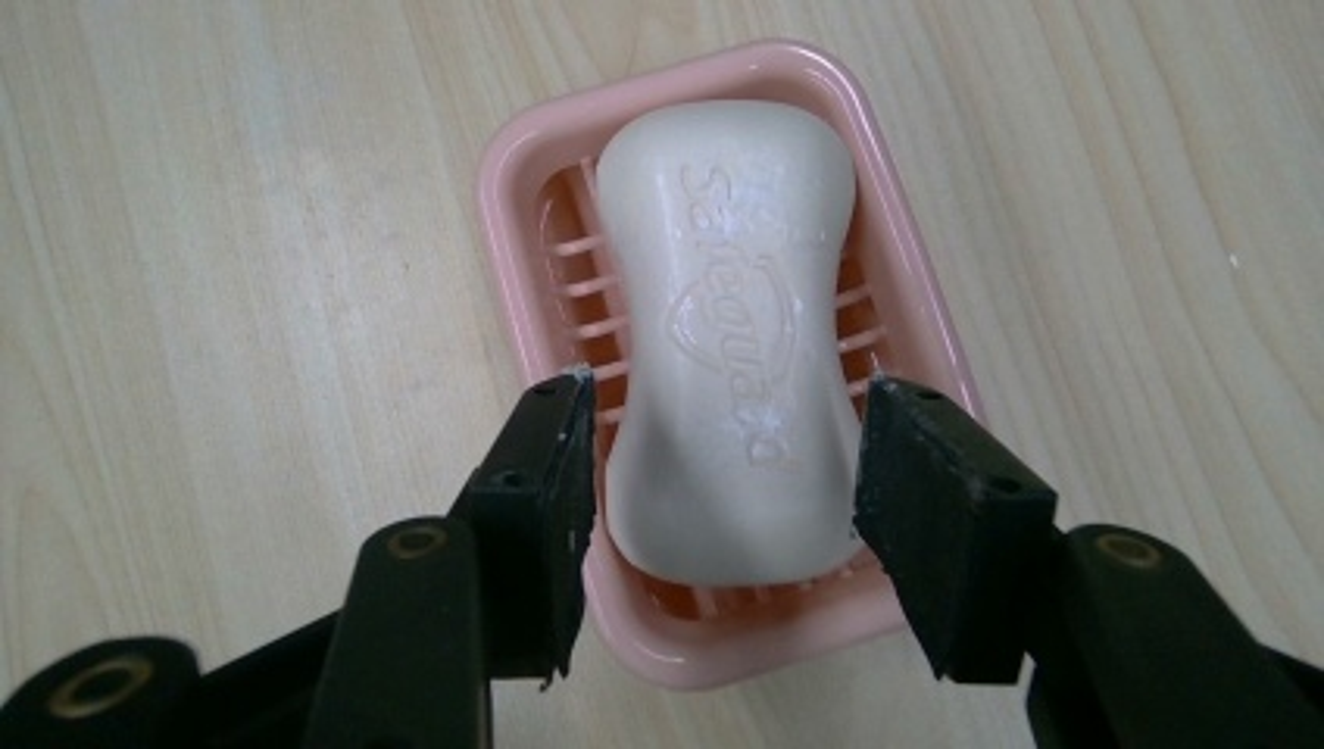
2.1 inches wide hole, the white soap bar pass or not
yes

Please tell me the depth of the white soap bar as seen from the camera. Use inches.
Close to 4.8 inches.

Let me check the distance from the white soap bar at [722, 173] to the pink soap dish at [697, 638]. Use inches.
approx 3.4 inches

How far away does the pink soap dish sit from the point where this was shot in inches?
Maybe 5.1 inches.

